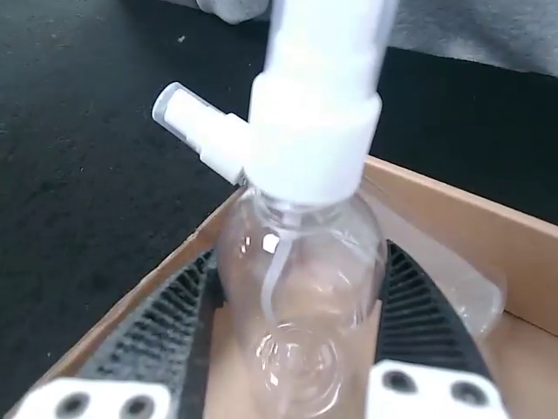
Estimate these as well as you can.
What's the additional depth of the point at <96, 128> compared with the point at <142, 249>?
A) 15 centimetres
B) 7 centimetres
B
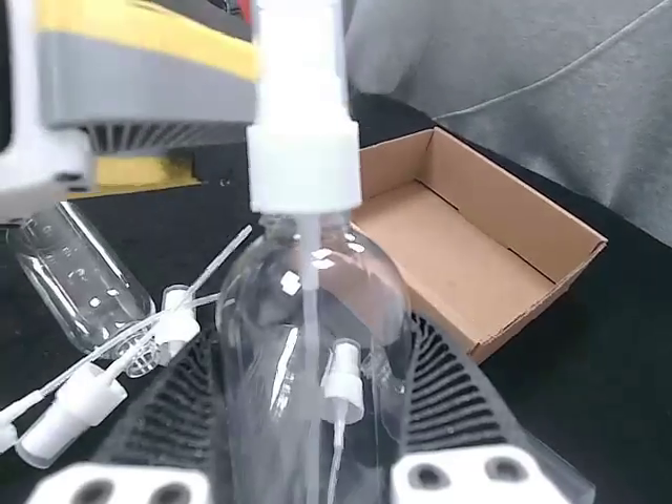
What's the additional depth of the point at <56, 315> compared with the point at <169, 155>?
A) 5 centimetres
B) 8 centimetres
C) 2 centimetres
D) 3 centimetres
B
